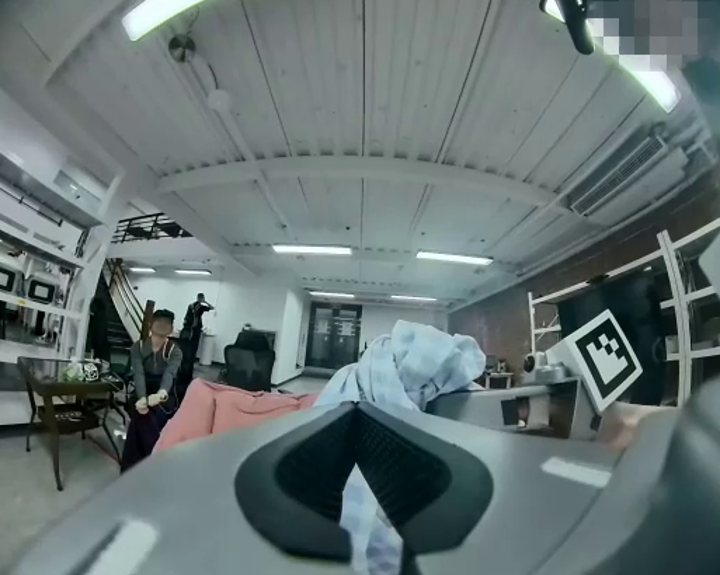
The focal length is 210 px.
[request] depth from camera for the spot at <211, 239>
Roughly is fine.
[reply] ~3.4 m
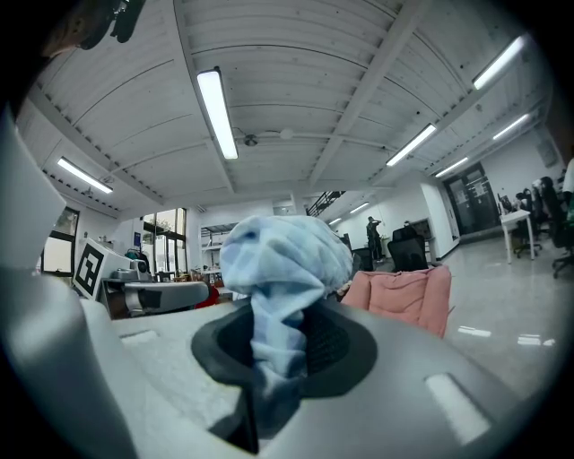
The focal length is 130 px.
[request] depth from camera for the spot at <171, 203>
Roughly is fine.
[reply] ~2.8 m
